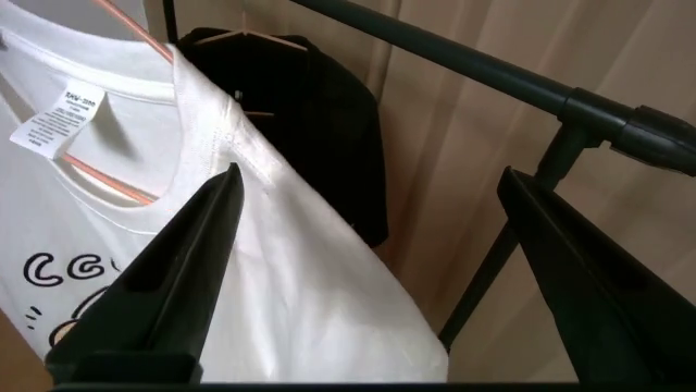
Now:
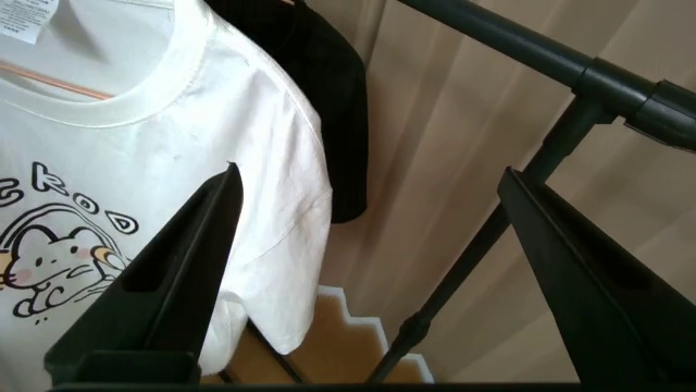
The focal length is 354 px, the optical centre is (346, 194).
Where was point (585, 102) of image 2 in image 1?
[571, 129]
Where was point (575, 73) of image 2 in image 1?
[559, 103]
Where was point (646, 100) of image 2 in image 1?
[624, 125]
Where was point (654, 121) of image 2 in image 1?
[635, 143]
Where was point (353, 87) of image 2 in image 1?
[366, 122]
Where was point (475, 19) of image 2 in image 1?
[464, 60]
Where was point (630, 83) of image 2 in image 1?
[609, 110]
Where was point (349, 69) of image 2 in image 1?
[361, 105]
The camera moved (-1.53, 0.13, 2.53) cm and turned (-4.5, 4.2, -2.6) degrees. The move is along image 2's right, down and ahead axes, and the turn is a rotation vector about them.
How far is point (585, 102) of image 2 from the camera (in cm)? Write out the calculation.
Match in image 1: (571, 129)
Lens distortion: small
Corrected for the turn = (571, 129) rotated by (4.5, -4.2, 2.6) degrees = (543, 113)
Parallax in x = 543 - 585 = -42 px
Pixels from centre = 543 - 346 = 197 px
Depth = (focal length * move right - pixels from centre * move ahead) / parallax = (354 * (-1.53) - 197 * 2.53) / (-42) = (-541.62 - 498.41) / (-42) = -1040.03 / (-42) = 24.8 cm
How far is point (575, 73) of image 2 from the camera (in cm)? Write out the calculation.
Match in image 1: (559, 103)
Lens distortion: small
Corrected for the turn = (559, 103) rotated by (4.5, -4.2, 2.6) degrees = (534, 86)
Parallax in x = 534 - 575 = -41 px
Pixels from centre = 534 - 346 = 188 px
Depth = (focal length * move right - pixels from centre * move ahead) / parallax = (354 * (-1.53) - 188 * 2.53) / (-41) = (-541.62 - 475.64) / (-41) = -1017.26 / (-41) = 24.8 cm
